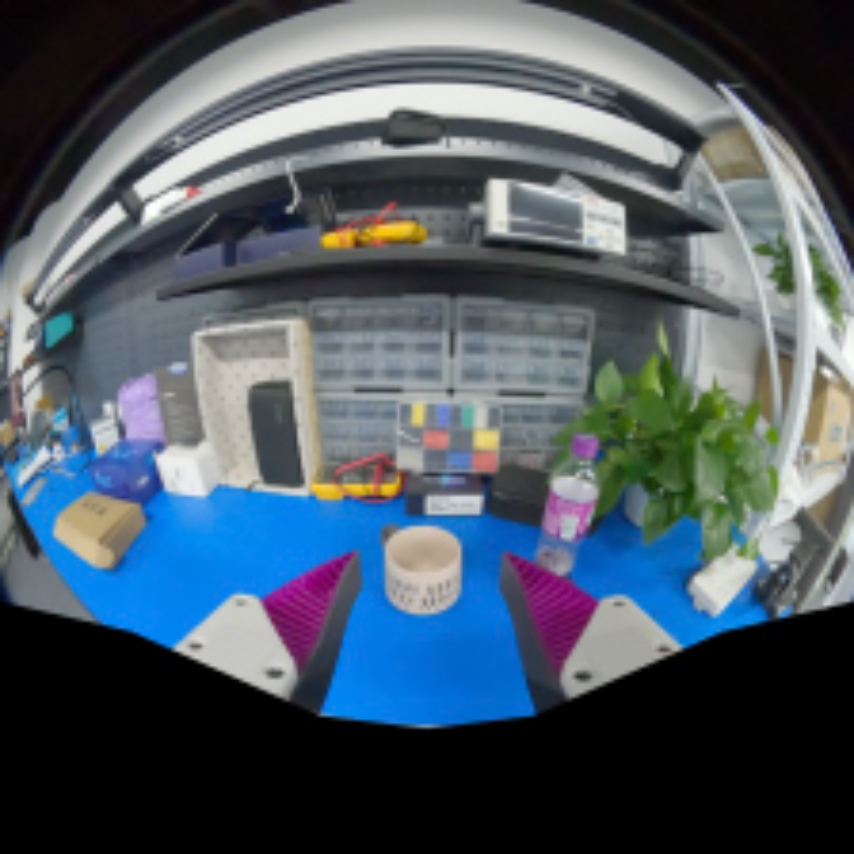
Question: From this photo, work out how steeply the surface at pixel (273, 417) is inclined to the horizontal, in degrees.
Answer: 88 deg

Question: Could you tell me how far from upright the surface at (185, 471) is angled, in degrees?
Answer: 2 deg

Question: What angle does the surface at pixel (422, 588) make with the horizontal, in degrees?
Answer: 88 deg

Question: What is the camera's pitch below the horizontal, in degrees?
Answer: 22 deg

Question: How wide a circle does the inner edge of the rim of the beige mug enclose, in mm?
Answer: 87 mm

